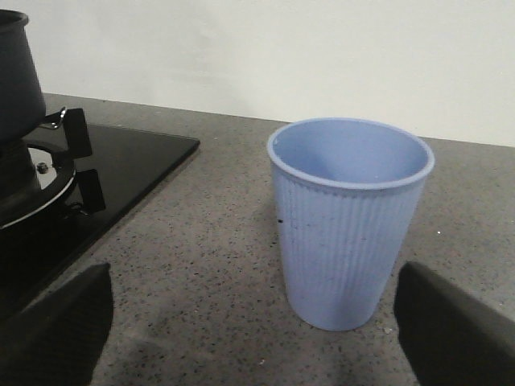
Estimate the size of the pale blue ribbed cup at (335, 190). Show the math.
Actual size ≈ 12.1 cm
Edge pixels: (290, 303), (364, 120)
Apparent size = √((364 − 290)² + (303 − 120)²) = 197 px
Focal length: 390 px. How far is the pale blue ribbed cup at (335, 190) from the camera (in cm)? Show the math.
Distance from the camera = focal length × actual size ÷ apparent size = 390 × 12.1 ÷ 197 = 24.0 cm
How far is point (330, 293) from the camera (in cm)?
21.9
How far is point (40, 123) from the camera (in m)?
0.34
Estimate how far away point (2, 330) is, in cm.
7.2
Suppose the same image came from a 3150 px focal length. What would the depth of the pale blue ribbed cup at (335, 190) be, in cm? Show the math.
Distance from the camera = focal length × actual size ÷ apparent size = 3150 × 12.1 ÷ 197 = 193.5 cm
